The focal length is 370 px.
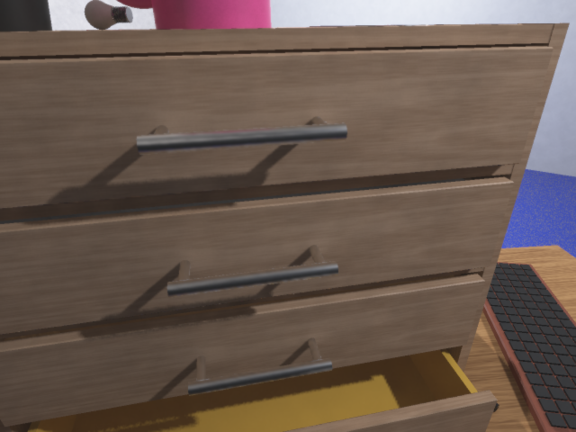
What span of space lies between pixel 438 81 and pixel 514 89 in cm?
6.4

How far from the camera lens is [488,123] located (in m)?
0.283

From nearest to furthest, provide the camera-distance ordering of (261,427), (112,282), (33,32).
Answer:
(33,32) → (112,282) → (261,427)

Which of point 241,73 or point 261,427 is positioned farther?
point 261,427

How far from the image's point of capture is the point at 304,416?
1.448ft

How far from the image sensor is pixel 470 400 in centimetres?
36.2

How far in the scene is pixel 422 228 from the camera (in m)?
0.317

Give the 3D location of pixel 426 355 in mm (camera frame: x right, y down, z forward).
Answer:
(178, 179, 472)

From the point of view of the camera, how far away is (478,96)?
0.891ft

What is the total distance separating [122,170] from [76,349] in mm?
166

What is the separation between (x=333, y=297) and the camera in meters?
0.342

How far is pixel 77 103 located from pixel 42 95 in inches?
0.74

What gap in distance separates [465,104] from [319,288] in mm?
188

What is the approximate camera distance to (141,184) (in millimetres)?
252

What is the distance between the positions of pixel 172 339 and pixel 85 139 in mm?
181

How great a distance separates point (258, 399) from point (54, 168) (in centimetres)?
36.4

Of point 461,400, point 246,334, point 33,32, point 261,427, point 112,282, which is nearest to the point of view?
point 33,32

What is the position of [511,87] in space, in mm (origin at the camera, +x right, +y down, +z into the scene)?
(167, -96, 274)

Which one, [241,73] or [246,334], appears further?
[246,334]

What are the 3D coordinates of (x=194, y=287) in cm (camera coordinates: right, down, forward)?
(-6.5, 5.0, 25.7)

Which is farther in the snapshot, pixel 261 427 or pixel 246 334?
pixel 261 427

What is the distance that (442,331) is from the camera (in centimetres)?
38.5

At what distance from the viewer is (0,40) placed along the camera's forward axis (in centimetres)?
21.0
